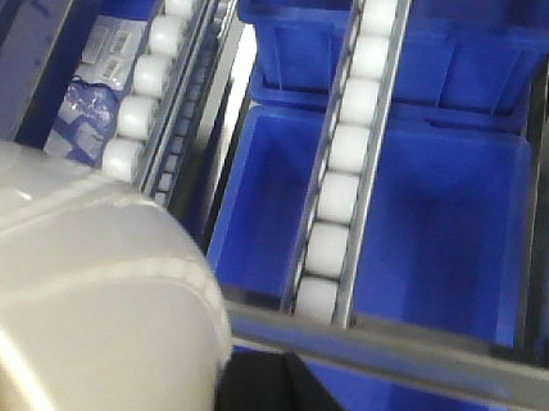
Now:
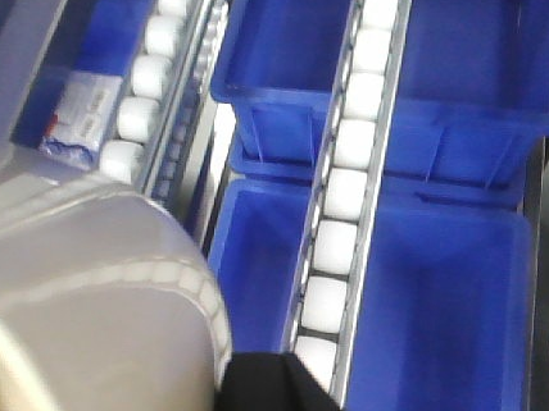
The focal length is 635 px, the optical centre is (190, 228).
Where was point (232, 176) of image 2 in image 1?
[252, 103]
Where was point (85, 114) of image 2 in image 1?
[108, 56]
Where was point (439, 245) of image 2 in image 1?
[445, 171]
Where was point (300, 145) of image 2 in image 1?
[318, 69]
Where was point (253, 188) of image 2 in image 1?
[271, 114]
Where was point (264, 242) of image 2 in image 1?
[279, 172]
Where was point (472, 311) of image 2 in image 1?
[475, 234]
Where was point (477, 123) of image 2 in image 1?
[486, 40]
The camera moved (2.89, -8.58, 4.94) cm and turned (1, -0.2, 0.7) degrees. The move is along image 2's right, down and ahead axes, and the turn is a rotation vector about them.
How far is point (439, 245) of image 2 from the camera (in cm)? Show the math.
In image 1: (445, 171)
Lens distortion: small
Without the rotation = (445, 171) rotated by (-1, 0.2, -0.7) degrees = (447, 179)
Disparity in y = 179 - 245 = -66 px
Pixels from centre = 179 - 228 = -49 px
Depth = (focal length * move down - pixels from centre * move ahead) / disparity = (635 * (-8.58) - (-49) * 4.94) / (-66) = (-5448.3 - (-242.06)) / (-66) = -5206.24 / (-66) = 78.9 cm
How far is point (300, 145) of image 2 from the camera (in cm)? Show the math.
In image 1: (318, 69)
Lens distortion: small
Without the rotation = (318, 69) rotated by (-1, 0.2, -0.7) degrees = (318, 79)
Disparity in y = 79 - 145 = -66 px
Pixels from centre = 79 - 228 = -149 px
Depth = (focal length * move down - pixels from centre * move ahead) / disparity = (635 * (-8.58) - (-149) * 4.94) / (-66) = (-5448.3 - (-736.06)) / (-66) = -4712.24 / (-66) = 71.4 cm
